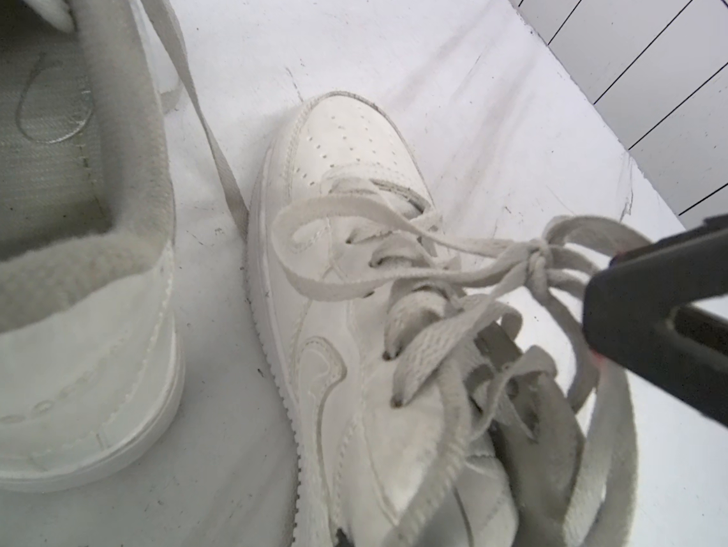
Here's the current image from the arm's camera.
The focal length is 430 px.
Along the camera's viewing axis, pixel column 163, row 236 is 4 inches out.
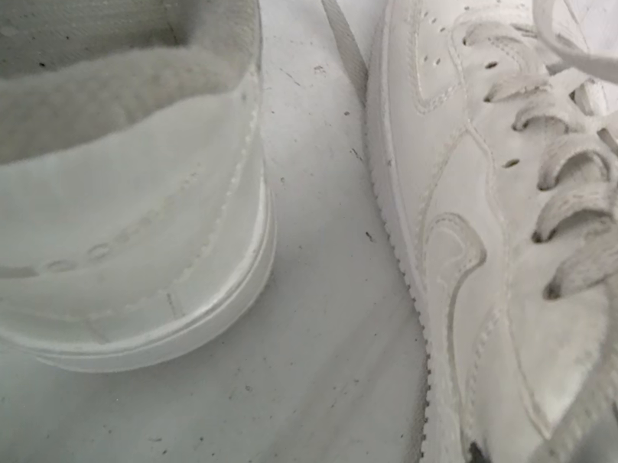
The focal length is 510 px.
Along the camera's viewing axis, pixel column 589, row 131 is 4 inches out.
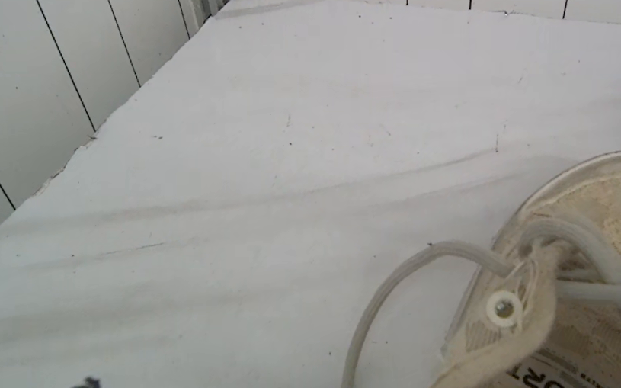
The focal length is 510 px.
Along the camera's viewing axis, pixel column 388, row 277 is 9 inches out.
